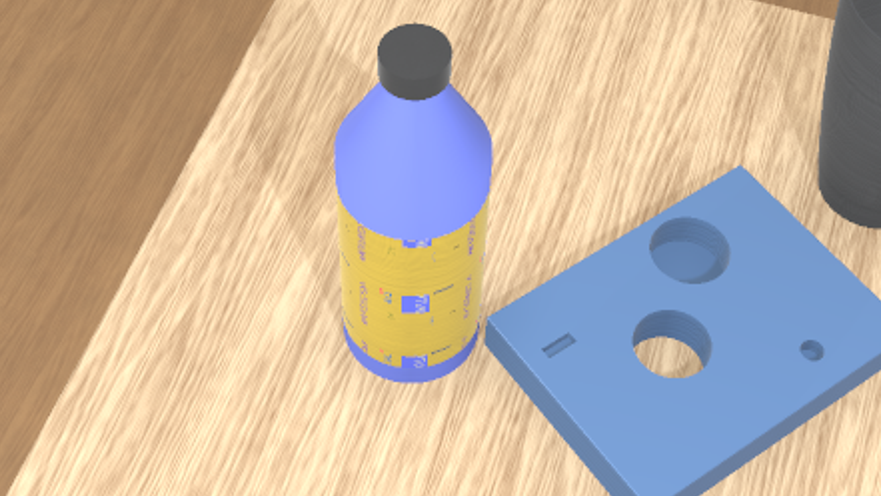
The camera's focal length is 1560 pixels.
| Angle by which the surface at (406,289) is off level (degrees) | 90 |
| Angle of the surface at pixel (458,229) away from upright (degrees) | 0 |
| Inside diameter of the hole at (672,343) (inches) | 1.5 |
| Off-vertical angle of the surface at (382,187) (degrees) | 27 |
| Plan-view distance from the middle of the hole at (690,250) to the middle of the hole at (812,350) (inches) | 3.1 |
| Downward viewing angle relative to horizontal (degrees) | 56 |
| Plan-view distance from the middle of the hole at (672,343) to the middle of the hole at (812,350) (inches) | 2.6 |
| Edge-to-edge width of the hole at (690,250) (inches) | 1.6 |
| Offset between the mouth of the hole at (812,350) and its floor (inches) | 0.4 |
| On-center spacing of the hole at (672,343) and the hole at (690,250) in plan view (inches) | 2.2 |
